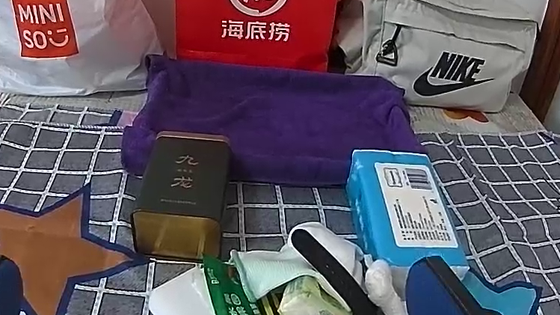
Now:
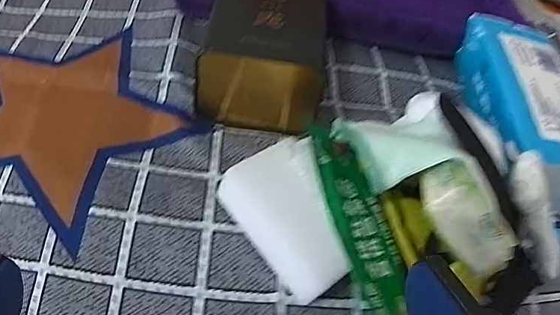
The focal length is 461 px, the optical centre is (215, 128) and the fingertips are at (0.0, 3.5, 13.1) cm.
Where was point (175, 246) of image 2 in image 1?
out of view
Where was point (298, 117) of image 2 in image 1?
[210, 249]
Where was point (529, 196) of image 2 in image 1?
[376, 294]
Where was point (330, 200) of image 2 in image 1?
[217, 308]
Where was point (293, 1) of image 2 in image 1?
[201, 165]
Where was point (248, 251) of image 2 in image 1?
out of view
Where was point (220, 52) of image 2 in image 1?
[146, 211]
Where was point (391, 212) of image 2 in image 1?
[269, 313]
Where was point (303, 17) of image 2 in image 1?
[208, 177]
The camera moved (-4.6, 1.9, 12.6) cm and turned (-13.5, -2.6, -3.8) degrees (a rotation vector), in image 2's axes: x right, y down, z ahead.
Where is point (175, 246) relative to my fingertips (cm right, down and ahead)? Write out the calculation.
Match in image 1: out of view, so can't triangulate
Estimated depth ≈ 24.6 cm
Right of the camera = (x - centre x) × depth / focal length = (175 - 215) × 24.6 / 461 = -2.1 cm
Down from the camera = (y - centre y) × depth / focal length = (246 - 128) × 24.6 / 461 = 6.3 cm
From the fingertips = (right, down, depth) - fingertips = (-2.1, 6.3, 24.6) - (0.0, 3.5, 13.1) = (-2.1, 2.8, 11.5) cm
Would closing now pinch that exact spot? no
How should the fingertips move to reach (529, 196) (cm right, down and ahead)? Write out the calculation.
Match in image 1: (376, 294)
Lens distortion: too large to triangulate
Estimated depth ≈ 22.3 cm
Right of the camera ≈ 18.5 cm
Down from the camera ≈ 4.0 cm
From the fingertips = (right, down, depth) - fingertips = (18.5, 4.0, 22.3) - (0.0, 3.5, 13.1) = (18.5, 0.5, 9.2) cm
Would closing now pinch that exact spot? no
